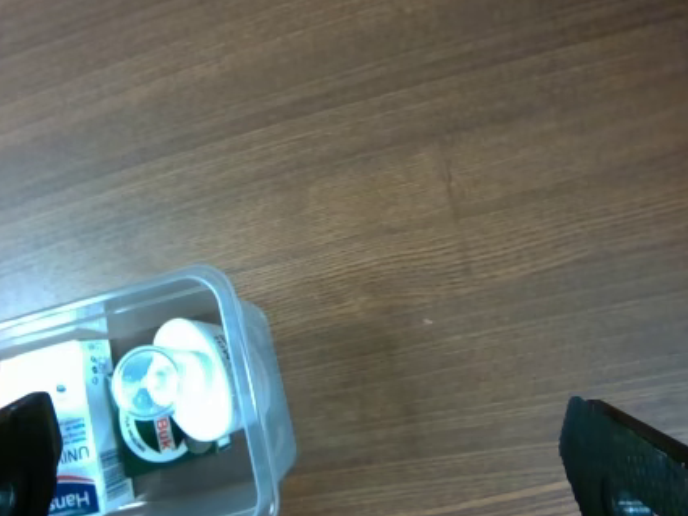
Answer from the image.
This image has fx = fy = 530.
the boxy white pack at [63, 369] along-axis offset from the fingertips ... 19 cm
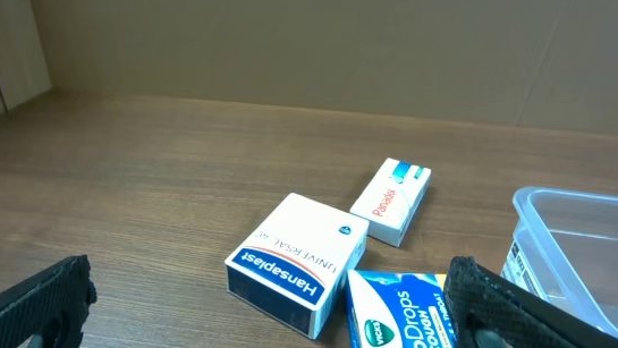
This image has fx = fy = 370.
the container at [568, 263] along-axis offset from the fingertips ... 8 cm
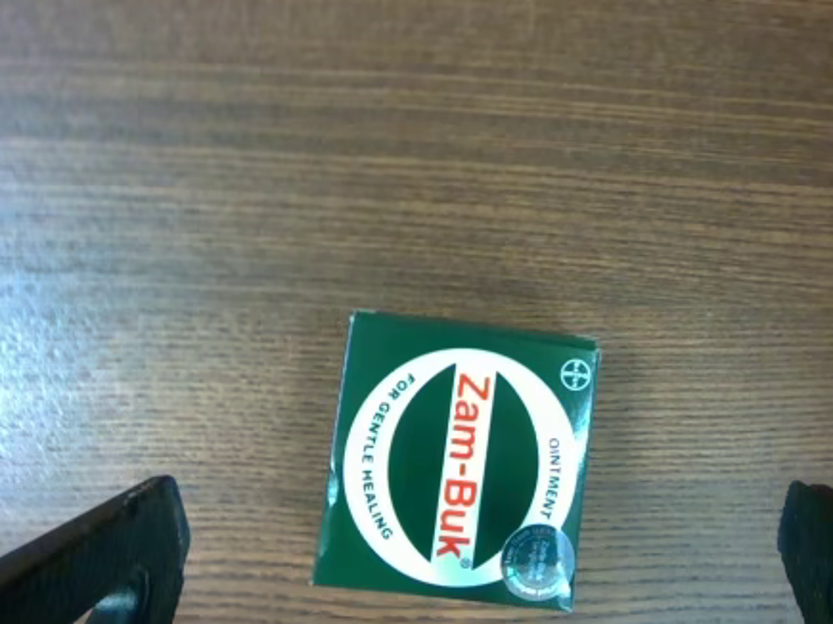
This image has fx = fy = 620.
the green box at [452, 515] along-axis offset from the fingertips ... 3 cm
